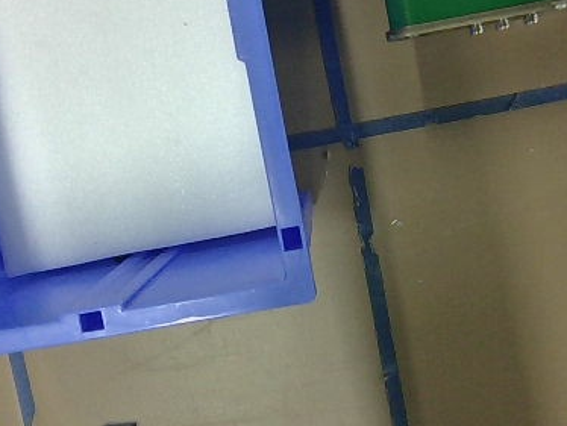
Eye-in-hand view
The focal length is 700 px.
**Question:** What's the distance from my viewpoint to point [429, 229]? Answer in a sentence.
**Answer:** Measured from the camera, point [429, 229] is 44.0 cm away.

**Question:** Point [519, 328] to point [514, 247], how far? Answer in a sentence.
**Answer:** The straight-line distance between point [519, 328] and point [514, 247] is 5.2 cm.

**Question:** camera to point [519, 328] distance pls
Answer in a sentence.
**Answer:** Point [519, 328] is at a depth of 44.6 cm.

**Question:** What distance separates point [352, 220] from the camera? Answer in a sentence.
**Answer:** The distance from the camera to point [352, 220] is 44.3 cm.

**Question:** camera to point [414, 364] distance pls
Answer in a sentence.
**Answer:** The distance between the lens and point [414, 364] is 45.4 cm.

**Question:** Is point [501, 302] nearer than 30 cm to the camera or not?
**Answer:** no

